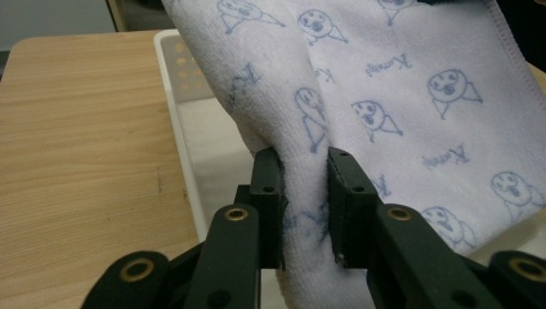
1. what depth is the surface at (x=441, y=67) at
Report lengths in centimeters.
16.6 cm.
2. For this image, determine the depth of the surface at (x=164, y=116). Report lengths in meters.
0.315 m.
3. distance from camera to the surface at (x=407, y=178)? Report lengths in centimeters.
13.2 cm.
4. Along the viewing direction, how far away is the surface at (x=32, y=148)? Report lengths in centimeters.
26.8 cm.
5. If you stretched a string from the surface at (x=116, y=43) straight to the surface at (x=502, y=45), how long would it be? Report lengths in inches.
17.2 in.
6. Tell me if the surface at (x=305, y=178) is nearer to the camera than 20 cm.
Yes.
